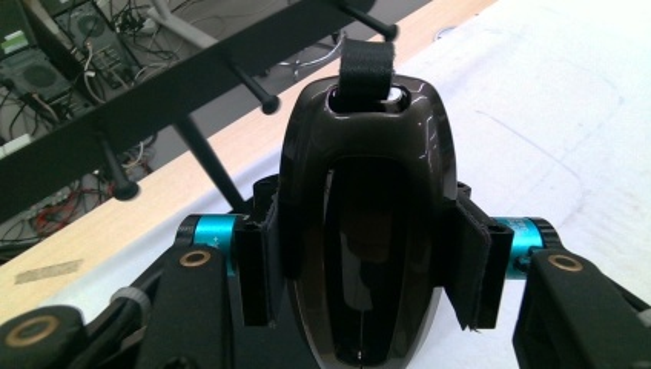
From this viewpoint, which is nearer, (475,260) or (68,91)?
(475,260)

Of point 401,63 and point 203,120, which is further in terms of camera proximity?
point 203,120

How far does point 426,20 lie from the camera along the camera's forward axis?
1.532ft

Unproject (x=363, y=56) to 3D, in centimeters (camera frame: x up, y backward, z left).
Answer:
(2.9, -7.5, -0.8)

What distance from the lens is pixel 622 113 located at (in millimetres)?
341

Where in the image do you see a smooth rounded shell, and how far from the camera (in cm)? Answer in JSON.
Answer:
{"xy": [361, 231], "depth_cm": 8.4}

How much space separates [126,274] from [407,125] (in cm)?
33.2

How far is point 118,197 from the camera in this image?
123 millimetres

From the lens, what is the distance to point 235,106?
1332 millimetres

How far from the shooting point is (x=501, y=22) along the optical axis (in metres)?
0.428

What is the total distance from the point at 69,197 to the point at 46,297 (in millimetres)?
1043

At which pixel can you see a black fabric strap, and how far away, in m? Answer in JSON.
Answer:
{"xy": [367, 65], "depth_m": 0.075}

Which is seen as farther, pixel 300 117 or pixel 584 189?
pixel 584 189

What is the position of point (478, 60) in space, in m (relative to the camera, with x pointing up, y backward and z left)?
(0.149, -0.399, -0.184)

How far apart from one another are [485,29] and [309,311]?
45.9cm

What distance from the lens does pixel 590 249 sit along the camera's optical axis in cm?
27.7

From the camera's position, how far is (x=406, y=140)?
0.076m

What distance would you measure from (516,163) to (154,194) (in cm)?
38.0

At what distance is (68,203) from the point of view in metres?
1.147
